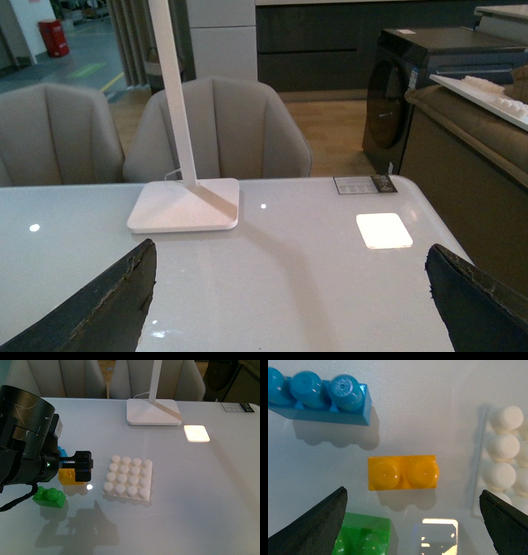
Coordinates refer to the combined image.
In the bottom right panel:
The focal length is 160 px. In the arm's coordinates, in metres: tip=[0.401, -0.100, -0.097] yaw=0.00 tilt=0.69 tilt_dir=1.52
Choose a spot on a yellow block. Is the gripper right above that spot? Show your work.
Yellow block: pixel (403, 472)
Where the gripper would land: (404, 491)
Gap right in the picture: about -0.002 m
Gap up in the picture: about 0.017 m
Picture right, in the arm's axes = (cos(yaw), sin(yaw)) = (cos(0.00), sin(0.00)) = (1.000, 0.000)
Picture up, in the arm's axes = (-sin(yaw), cos(yaw)) = (0.000, 1.000)
Move = gap right * picture right + gap up * picture up = -0.002 * (1.000, 0.000) + 0.017 * (0.000, 1.000) = (-0.002, 0.017) m
Goal = tip + move = (0.401, -0.100) + (-0.002, 0.017) = (0.399, -0.083) m
Distance to move = sqrt((-0.002)^2 + 0.017^2) = 0.017 m
Lined up (within 0.02 m)? 0.017 < 0.02, so yes
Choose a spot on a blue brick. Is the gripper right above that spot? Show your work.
Blue brick: pixel (318, 396)
Where the gripper would land: (404, 491)
Gap right in the picture: about -0.076 m
Gap up in the picture: about 0.078 m
Picture right, in the arm's axes = (cos(yaw), sin(yaw)) = (cos(0.00), sin(0.00)) = (1.000, 0.000)
Picture up, in the arm's axes = (-sin(yaw), cos(yaw)) = (0.000, 1.000)
Move = gap right * picture right + gap up * picture up = -0.076 * (1.000, 0.000) + 0.078 * (0.000, 1.000) = (-0.076, 0.078) m
Goal = tip + move = (0.401, -0.100) + (-0.076, 0.078) = (0.325, -0.022) m
Distance to move = sqrt((-0.076)^2 + 0.078^2) = 0.109 m
Lined up (within 0.02 m)? 0.109 >= 0.02, so no
